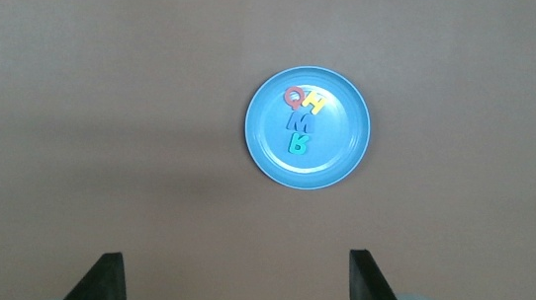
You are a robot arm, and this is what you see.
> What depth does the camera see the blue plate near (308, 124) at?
623 millimetres.
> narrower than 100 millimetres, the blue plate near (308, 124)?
No.
